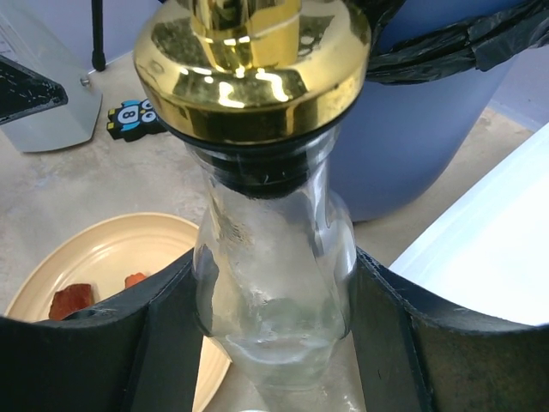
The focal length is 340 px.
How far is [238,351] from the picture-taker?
0.12m

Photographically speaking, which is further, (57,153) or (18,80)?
(57,153)

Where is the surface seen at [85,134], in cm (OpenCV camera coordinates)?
(-23.5, -9.2, 40.0)

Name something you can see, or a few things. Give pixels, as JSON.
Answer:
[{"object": "glass bottle", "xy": [274, 257]}]

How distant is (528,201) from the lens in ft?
1.01

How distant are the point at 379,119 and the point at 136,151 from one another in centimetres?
31.9

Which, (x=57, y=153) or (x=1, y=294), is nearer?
(x=1, y=294)

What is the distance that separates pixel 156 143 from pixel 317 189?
35.9 centimetres

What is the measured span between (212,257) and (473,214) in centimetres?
20.7

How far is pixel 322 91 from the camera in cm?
6.1

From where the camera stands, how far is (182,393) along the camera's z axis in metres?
0.10

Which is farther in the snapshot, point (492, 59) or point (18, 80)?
point (18, 80)

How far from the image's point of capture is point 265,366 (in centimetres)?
13.1

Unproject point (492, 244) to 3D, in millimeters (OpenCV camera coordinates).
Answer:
(186, 29, 293)

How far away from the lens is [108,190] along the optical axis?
37.1 cm

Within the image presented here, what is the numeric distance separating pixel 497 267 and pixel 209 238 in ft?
0.90

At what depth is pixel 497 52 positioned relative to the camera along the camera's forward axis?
13.1 cm

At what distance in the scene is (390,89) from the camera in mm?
153
